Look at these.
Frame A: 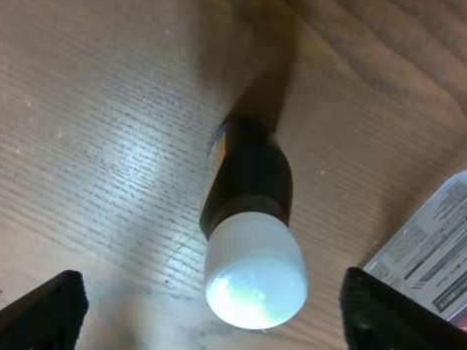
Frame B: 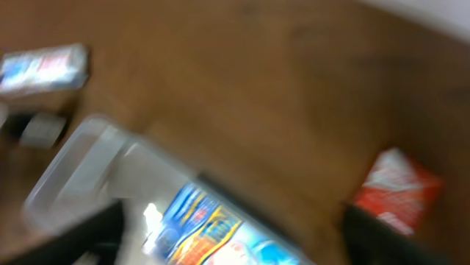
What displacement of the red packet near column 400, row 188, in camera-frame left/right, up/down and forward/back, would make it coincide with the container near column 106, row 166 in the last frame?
left by 392 mm, up by 19 mm, forward by 54 mm
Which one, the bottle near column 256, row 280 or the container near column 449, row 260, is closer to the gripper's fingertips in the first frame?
the bottle
